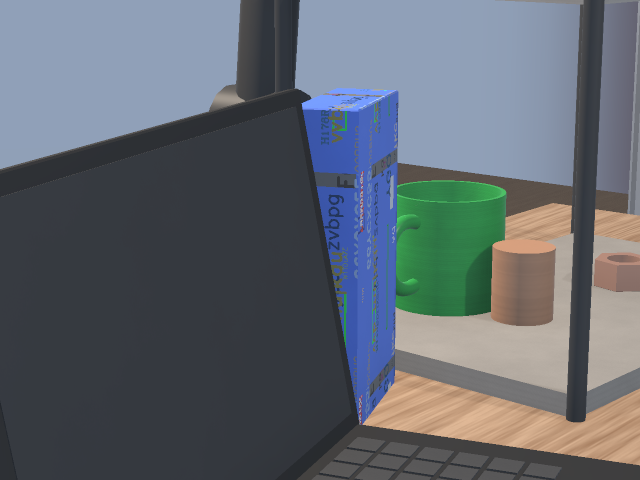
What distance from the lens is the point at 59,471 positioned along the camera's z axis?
522mm

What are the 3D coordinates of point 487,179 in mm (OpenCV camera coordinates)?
(756, -273, 6358)

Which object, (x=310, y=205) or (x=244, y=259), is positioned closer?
(x=244, y=259)

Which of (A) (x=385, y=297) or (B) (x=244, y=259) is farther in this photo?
(A) (x=385, y=297)

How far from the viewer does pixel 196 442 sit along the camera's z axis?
615mm

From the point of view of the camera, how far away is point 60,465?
52.3 cm

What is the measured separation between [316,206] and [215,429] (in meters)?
0.169

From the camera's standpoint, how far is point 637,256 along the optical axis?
3.491 ft

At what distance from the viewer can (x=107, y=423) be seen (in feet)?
1.816

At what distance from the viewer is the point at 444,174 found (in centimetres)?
648.0

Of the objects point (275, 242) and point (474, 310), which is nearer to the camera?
point (275, 242)

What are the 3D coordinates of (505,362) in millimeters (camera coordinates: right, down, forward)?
(116, 76, 878)

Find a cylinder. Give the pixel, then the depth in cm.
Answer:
[523,282], 94.9 cm

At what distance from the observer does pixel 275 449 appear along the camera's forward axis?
26.89 inches

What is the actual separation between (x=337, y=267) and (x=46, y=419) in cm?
28.8

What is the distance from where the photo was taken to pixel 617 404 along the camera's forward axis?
33.26 inches

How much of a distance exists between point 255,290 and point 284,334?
0.117ft

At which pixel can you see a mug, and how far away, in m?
[447, 246], 0.967 m

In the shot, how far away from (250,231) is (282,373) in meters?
0.074
